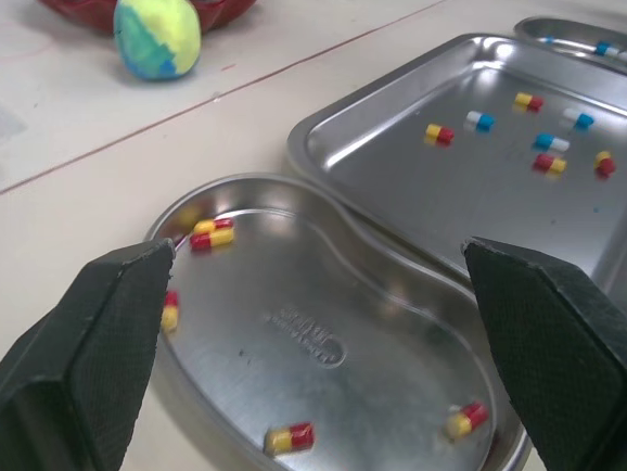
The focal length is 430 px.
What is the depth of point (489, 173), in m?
0.282
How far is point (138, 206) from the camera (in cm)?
23.5
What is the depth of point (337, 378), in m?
0.173
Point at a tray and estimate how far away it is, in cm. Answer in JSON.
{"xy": [308, 323], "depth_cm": 19.2}
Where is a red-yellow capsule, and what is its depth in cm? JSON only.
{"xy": [296, 437], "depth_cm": 15.2}
